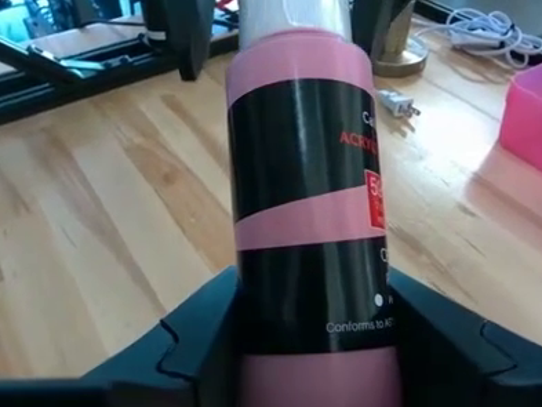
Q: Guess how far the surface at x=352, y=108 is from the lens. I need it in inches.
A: 3.4 inches
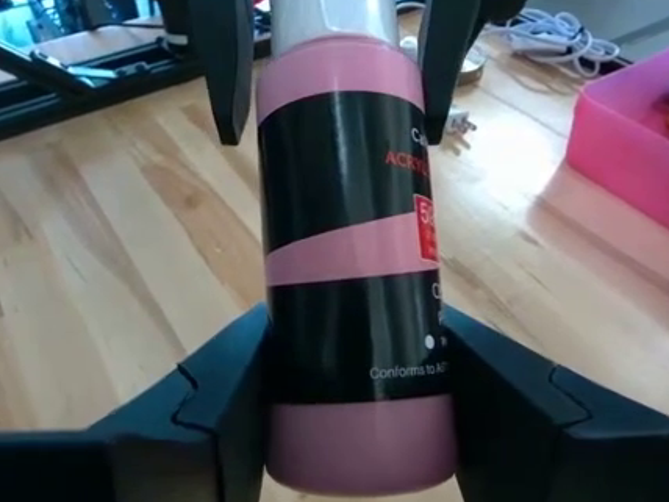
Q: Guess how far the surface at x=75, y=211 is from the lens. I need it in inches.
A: 15.7 inches
